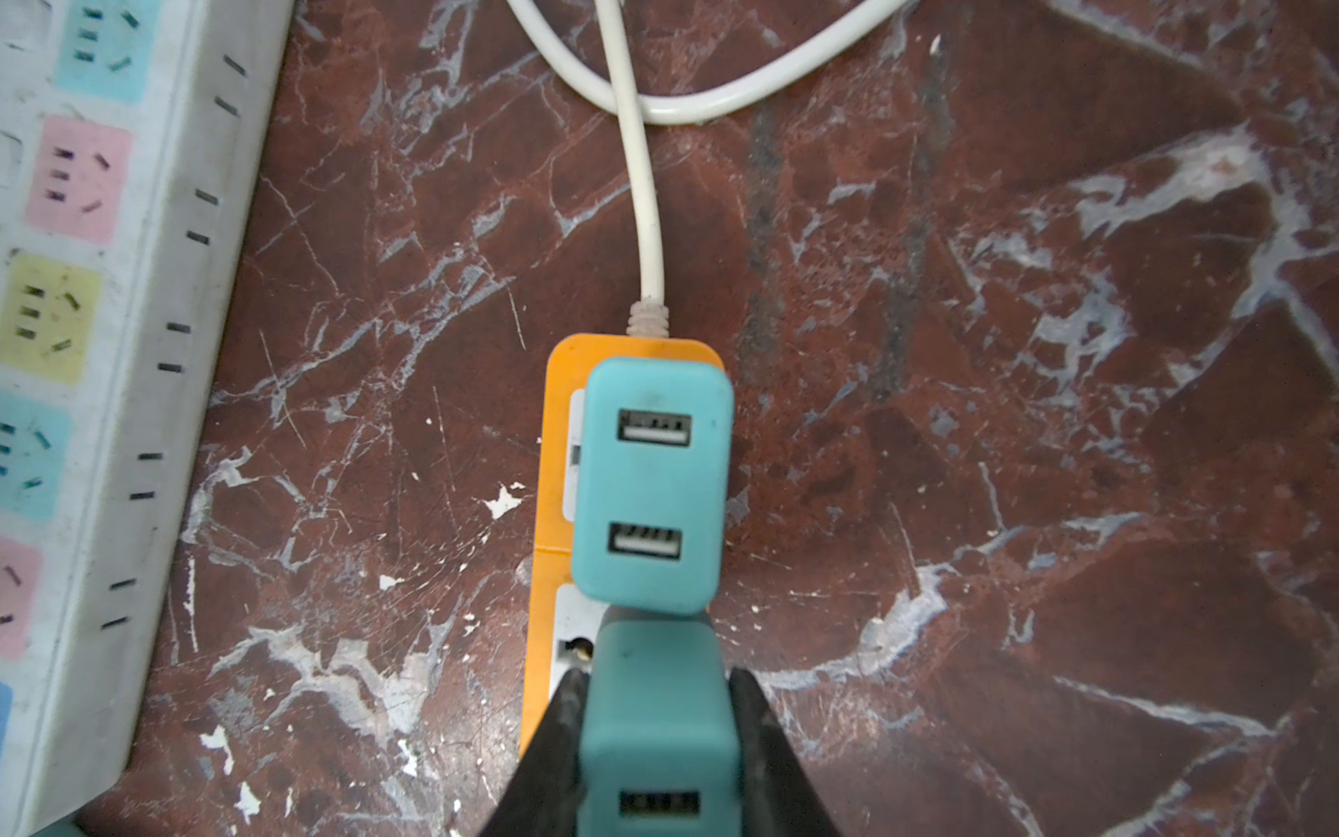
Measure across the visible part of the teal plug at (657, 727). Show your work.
Physical size ≈ 2.3 cm
Edges: (581, 727), (736, 727)
Apparent size = 736 - 581 = 155 px
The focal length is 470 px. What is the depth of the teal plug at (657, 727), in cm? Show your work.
Distance = focal length * physical size / apparent size = 470 * 2.3 / 155 = 7.0 cm
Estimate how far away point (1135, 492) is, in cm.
14.0
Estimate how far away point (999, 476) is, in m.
0.144
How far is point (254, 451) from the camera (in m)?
0.174
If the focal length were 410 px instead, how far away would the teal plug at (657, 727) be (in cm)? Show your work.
Distance = focal length * physical size / apparent size = 410 * 2.3 / 155 = 6.1 cm
